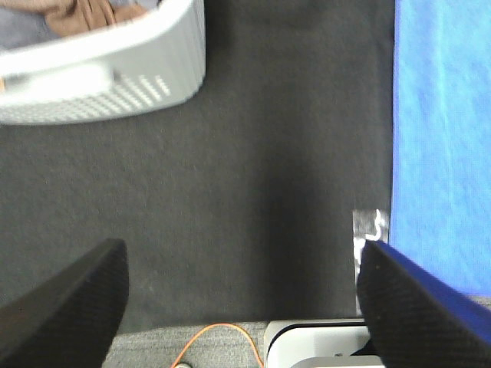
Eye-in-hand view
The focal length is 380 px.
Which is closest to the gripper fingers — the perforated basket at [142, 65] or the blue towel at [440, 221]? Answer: perforated basket
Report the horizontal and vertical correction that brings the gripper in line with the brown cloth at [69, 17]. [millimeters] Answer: 158 to the left and 77 up
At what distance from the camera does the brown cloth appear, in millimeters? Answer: 355
